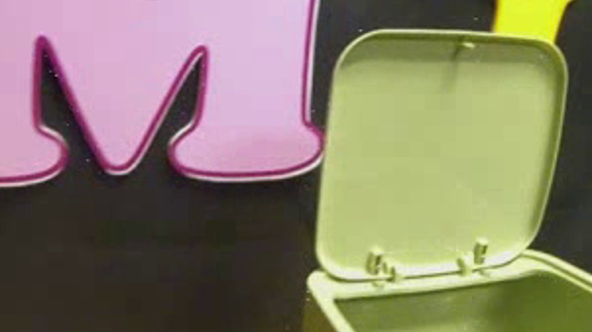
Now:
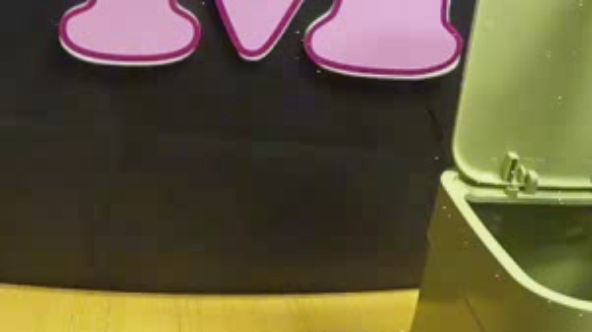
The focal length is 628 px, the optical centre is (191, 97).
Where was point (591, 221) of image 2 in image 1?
[457, 303]
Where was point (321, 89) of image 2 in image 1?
[189, 194]
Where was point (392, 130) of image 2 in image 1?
[262, 225]
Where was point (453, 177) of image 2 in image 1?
[318, 277]
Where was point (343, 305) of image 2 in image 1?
out of view
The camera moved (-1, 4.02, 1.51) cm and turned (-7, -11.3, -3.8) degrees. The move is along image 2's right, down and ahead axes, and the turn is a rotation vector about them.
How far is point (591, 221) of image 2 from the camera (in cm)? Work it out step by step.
In image 1: (457, 303)
Lens distortion: too large to triangulate
Depth by eye ≈ 38.6 cm
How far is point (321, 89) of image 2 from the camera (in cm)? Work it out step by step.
In image 1: (189, 194)
Lens distortion: too large to triangulate
Depth by eye ≈ 54.2 cm
